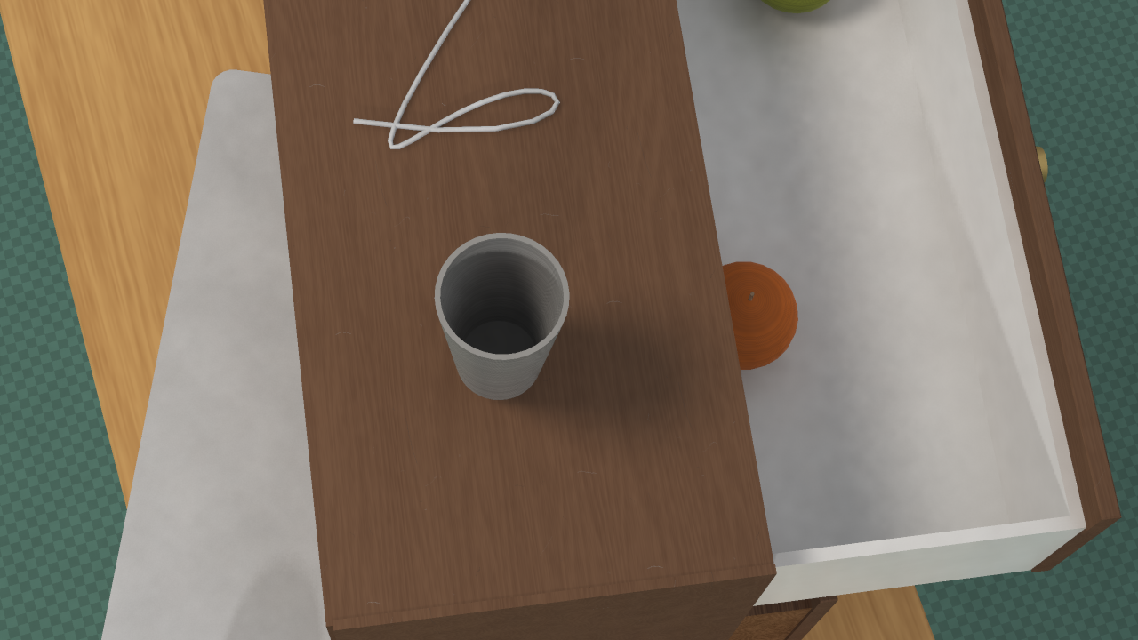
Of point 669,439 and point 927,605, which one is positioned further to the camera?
point 927,605

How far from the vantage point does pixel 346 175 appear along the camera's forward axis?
117.7 centimetres

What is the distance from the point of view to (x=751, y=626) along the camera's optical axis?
1.343m

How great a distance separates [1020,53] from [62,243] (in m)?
1.513

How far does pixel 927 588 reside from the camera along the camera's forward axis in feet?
7.798

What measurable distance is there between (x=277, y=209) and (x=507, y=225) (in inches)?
15.39

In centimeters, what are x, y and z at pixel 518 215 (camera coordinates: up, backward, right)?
(6.2, -117.4, -3.0)

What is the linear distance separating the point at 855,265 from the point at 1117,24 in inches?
56.89

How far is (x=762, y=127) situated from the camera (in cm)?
137.2

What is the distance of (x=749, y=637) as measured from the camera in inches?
54.72

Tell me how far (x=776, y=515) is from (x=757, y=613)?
7.0cm

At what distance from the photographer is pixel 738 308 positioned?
4.134 ft

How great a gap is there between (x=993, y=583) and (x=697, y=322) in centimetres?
133.7

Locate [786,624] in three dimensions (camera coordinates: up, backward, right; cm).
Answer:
(-20.8, -135.6, 14.8)

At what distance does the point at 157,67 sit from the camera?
1548 mm

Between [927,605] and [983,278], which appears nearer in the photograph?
[983,278]

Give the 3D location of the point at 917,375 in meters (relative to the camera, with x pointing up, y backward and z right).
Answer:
(-0.037, -1.319, 0.231)

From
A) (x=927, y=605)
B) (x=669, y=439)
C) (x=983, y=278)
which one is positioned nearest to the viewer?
(x=669, y=439)

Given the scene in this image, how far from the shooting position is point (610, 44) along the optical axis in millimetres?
1214

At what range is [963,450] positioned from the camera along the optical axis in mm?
1304

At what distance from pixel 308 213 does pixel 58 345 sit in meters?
1.341

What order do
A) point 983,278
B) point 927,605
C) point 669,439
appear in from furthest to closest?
1. point 927,605
2. point 983,278
3. point 669,439
